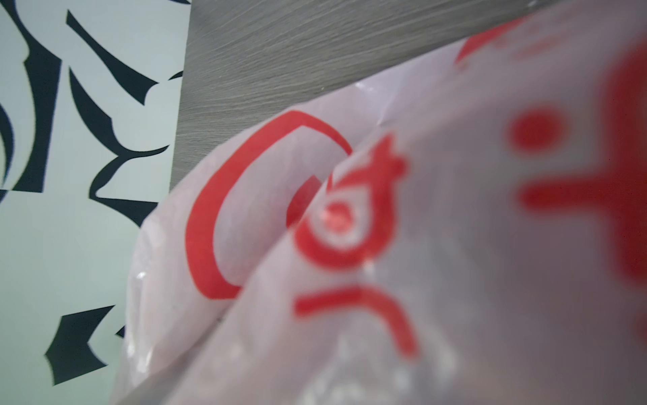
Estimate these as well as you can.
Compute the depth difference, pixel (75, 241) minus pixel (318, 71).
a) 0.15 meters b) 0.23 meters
a
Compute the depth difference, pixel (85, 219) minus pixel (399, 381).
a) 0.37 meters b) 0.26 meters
b
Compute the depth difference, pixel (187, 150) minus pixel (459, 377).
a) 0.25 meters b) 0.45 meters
a
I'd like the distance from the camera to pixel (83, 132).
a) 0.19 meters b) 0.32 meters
b
